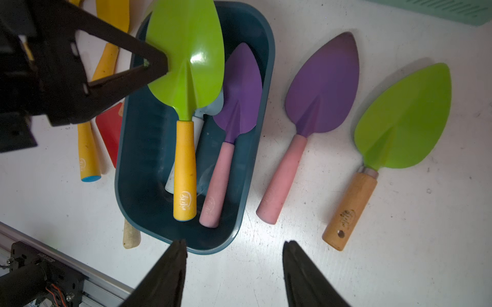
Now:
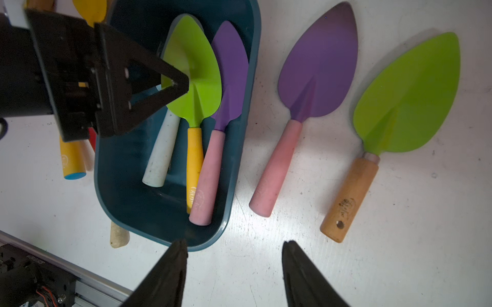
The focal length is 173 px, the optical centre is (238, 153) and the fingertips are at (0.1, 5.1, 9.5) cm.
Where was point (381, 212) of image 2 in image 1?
[380, 223]
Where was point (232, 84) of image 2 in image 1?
[244, 100]
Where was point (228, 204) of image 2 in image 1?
[241, 211]
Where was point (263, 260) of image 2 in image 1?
[266, 265]
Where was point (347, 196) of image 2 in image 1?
[348, 207]
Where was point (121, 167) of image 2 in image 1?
[137, 172]
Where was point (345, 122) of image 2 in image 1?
[346, 138]
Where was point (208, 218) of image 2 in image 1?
[216, 221]
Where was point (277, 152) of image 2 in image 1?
[283, 164]
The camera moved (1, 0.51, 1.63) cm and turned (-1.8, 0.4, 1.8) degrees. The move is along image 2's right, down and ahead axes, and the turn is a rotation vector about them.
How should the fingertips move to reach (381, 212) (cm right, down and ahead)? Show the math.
Same point in image 1: (380, 223)
Lens distortion: small
With the camera's turn undone = (380, 223) rotated by (1.8, -0.4, -1.8) degrees = (378, 212)
Disparity in x = 378 − 381 = -3 px, too small to triangulate
Depth by eye ≈ 18.6 cm
Right of the camera ≈ 15.6 cm
Down from the camera ≈ 6.0 cm
From the fingertips = (right, down, depth) − fingertips = (15.6, 6.0, 18.6) − (0.1, 5.1, 9.5) = (15.5, 0.9, 9.1) cm
Between the fingers? no
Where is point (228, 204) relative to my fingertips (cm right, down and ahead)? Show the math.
Same point in image 1: (241, 211)
Lens distortion: small, but non-square pixels can throw off triangulation
Depth by eye ≈ 16.9 cm
Right of the camera ≈ -0.9 cm
Down from the camera ≈ 4.7 cm
From the fingertips = (right, down, depth) − fingertips = (-0.9, 4.7, 16.9) − (0.1, 5.1, 9.5) = (-1.0, -0.4, 7.4) cm
Between the fingers? no
